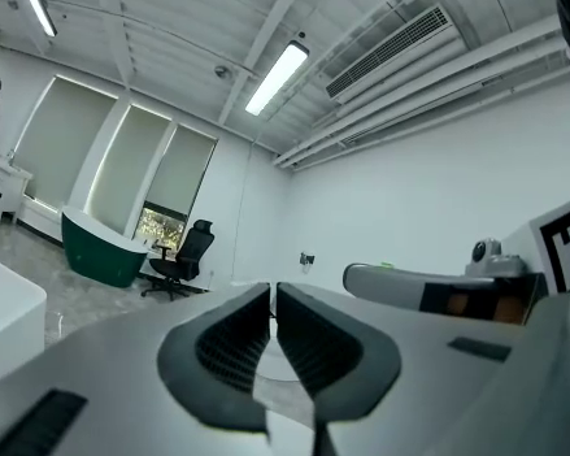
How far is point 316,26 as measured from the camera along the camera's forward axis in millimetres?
1089

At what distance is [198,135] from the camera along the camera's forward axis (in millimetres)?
2863

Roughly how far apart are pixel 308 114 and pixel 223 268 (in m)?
2.660

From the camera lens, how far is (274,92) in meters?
1.671

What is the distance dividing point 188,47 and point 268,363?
3241 millimetres

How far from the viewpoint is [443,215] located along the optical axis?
131.7 cm

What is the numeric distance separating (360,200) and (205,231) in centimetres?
208.0

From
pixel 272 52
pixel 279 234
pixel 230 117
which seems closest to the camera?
pixel 272 52

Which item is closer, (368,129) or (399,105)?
(399,105)

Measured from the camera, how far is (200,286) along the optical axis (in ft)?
9.706

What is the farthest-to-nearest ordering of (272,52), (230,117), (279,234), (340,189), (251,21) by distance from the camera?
(279,234), (230,117), (340,189), (272,52), (251,21)

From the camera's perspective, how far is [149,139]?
2.477 m

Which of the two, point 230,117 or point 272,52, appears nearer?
point 272,52

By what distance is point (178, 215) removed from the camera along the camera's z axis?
2.868 metres

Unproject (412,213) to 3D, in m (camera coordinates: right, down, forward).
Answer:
(1.101, -0.090, 1.552)

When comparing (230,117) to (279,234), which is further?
(279,234)

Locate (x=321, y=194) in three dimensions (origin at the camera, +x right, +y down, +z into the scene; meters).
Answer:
(0.518, -0.469, 2.722)

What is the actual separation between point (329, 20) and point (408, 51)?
2.215ft

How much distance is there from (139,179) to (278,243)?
8.095ft

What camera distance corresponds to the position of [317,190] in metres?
2.828

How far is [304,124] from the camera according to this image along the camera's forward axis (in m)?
2.571

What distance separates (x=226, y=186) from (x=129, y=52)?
250.1cm

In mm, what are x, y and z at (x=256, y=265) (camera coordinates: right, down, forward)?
(-480, 648, 3345)
